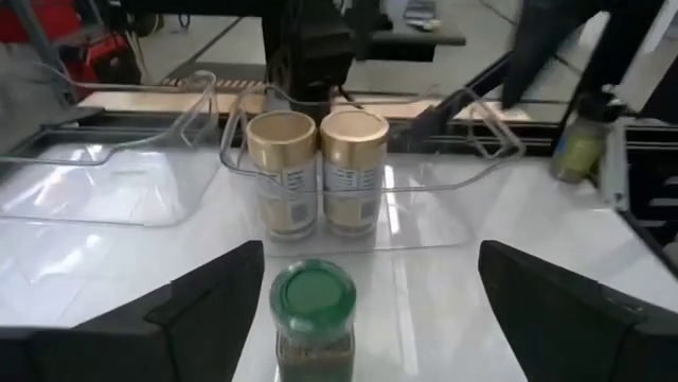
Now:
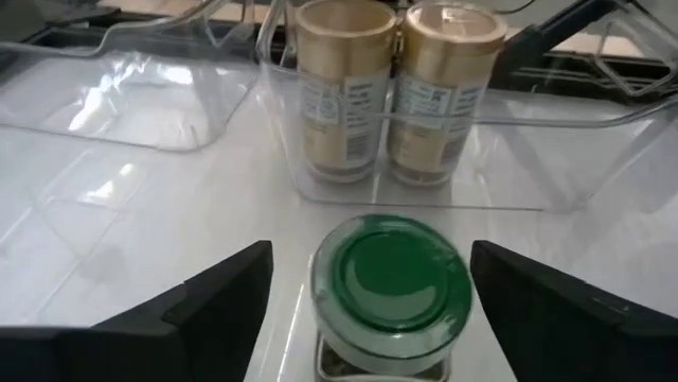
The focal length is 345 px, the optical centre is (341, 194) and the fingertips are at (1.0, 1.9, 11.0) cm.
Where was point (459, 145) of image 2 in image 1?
[374, 205]
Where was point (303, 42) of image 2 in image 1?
[252, 148]
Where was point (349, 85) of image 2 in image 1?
[286, 173]
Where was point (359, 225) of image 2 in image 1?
[297, 267]
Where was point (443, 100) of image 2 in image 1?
[353, 177]
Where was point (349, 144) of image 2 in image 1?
[293, 212]
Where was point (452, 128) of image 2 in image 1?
[364, 196]
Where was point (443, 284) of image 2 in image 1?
[340, 294]
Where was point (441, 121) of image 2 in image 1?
[354, 193]
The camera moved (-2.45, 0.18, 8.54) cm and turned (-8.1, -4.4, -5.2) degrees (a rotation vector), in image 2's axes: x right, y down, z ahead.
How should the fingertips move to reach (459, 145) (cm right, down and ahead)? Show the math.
Same point in image 1: (374, 205)
Lens distortion: small
Corrected for the turn = (374, 205) rotated by (8.1, 4.4, 5.2) degrees = (402, 160)
Shift in x = 402 − 459 = -57 px
Pixels from centre = 402 − 341 = 61 px
Depth = (focal length × move right − pixels from centre × move ahead) ÷ shift = (345 × (-2.45) − 61 × 8.54) ÷ (-57) = (-845.25 − 520.94) ÷ (-57) = -1366.19 ÷ (-57) = 24.0 cm
Right of the camera = (x − centre x) × depth ÷ focal length = (459 − 341) × 24.0 ÷ 345 = 8.2 cm
Down from the camera = (y − centre y) × depth ÷ focal length = (145 − 194) × 24.0 ÷ 345 = -3.4 cm
Offset = (right, down, depth) − fingertips = (8.2, -3.4, 24.0) − (1.0, 1.9, 11.0) = (7.2, -5.3, 13.0) cm
Would the fingertips close on that exact spot? no
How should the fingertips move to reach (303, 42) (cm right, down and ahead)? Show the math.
Same point in image 1: (252, 148)
Lens distortion: small
Corrected for the turn = (252, 148) rotated by (8.1, 4.4, 5.2) degrees = (284, 91)
Shift in y = 91 − 42 = 49 px
Pixels from centre = 91 − 194 = -103 px
Depth = (focal length × move down − pixels from centre × move ahead) ÷ shift = (345 × 0.18 − (-103) × 8.54) ÷ 49 = (62.1 − (-879.62)) ÷ 49 = 941.72 ÷ 49 = 19.2 cm
Right of the camera = (x − centre x) × depth ÷ focal length = (303 − 341) × 19.2 ÷ 345 = -2.1 cm
Down from the camera = (y − centre y) × depth ÷ focal length = (42 − 194) × 19.2 ÷ 345 = -8.5 cm
Offset = (right, down, depth) − fingertips = (-2.1, -8.5, 19.2) − (1.0, 1.9, 11.0) = (-3.1, -10.4, 8.2) cm
Would the fingertips close on that exact spot? no
